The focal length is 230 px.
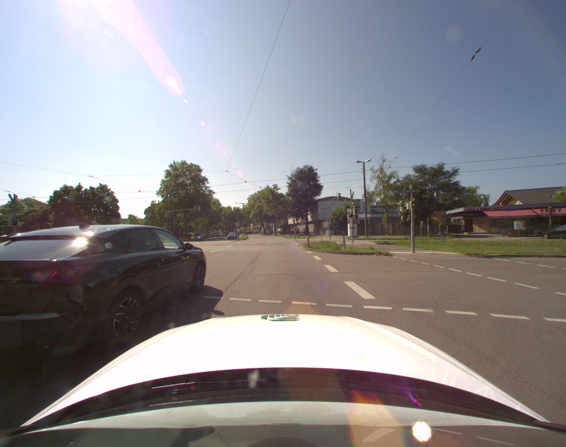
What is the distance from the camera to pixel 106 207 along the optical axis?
48.9 metres

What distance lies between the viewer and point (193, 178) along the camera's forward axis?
175 ft

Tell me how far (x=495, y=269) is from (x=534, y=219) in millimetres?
38639

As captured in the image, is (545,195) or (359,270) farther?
(545,195)

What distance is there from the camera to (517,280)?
6.58m

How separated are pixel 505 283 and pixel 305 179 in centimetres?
5517

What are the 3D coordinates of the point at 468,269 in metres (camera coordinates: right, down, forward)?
(6.50, 1.59, 8.40)

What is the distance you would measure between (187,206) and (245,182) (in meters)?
34.1

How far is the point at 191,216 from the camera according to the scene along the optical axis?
56.3 meters

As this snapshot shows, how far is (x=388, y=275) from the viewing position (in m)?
7.48

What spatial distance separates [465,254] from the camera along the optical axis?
11.9 m

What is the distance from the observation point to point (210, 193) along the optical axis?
56245 millimetres

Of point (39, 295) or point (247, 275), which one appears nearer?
point (39, 295)

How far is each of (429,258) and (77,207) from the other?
58.4 m

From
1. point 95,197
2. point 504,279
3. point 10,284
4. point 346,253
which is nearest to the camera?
point 10,284

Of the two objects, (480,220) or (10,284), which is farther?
(480,220)

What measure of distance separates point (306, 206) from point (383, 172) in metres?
24.9

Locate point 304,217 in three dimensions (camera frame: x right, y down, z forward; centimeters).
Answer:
(543, -134, 5859)

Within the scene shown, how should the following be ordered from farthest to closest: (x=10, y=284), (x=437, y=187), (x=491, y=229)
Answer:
(x=437, y=187) > (x=491, y=229) > (x=10, y=284)

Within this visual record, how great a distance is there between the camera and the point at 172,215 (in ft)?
161

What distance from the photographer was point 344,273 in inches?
306

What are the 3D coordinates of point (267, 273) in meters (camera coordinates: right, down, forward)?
(-0.54, 1.68, 7.84)

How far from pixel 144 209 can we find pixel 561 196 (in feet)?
294
